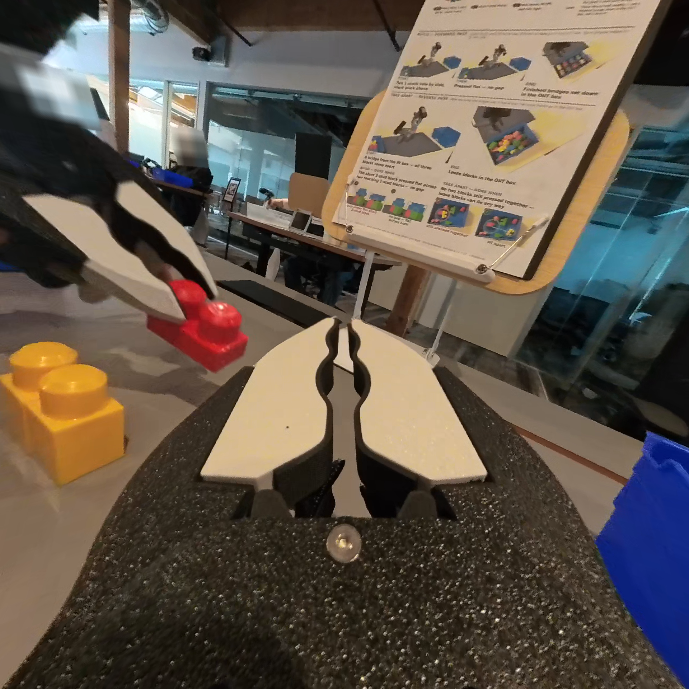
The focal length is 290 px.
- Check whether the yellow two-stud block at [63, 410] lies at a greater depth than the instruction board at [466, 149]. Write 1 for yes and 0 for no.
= 0
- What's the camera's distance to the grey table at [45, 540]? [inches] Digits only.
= 5.2
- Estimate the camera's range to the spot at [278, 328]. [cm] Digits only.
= 44.7
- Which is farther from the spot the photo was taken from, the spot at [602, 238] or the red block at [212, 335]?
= spot at [602, 238]
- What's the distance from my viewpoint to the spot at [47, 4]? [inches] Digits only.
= 5.0
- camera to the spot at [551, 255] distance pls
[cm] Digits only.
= 33.4
